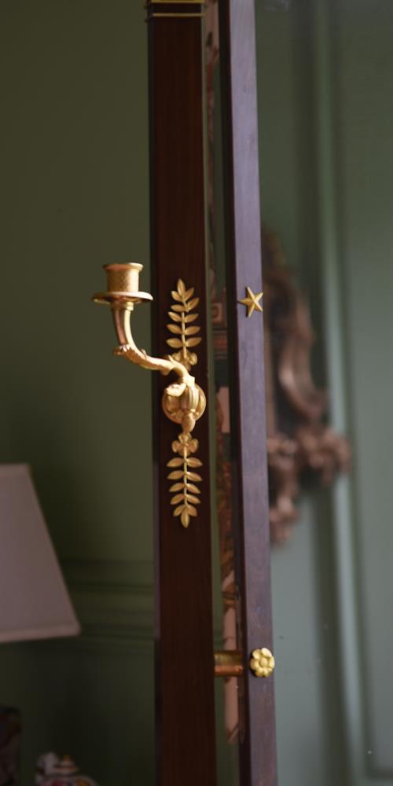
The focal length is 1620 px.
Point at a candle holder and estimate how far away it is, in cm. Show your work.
Location: (180, 361)
Edges: (135, 262), (196, 515)
Size in pixels = sqrt((196 - 135)^2 + (515 - 262)^2) = 260 px
True size: about 26.0 cm
Distance = focal length * true size / size in pixels = 1620 * 26.0 / 260 = 162.0 cm
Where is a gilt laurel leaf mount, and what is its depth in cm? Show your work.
Location: (189, 405)
Edges: (179, 278), (186, 526)
Size in pixels = sqrt((186 - 179)^2 + (526 - 278)^2) = 248 px
True size: about 25.0 cm
Distance = focal length * true size / size in pixels = 1620 * 25.0 / 248 = 163.3 cm
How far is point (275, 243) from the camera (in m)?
1.720
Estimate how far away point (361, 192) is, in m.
1.760
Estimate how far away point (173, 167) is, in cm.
165.0
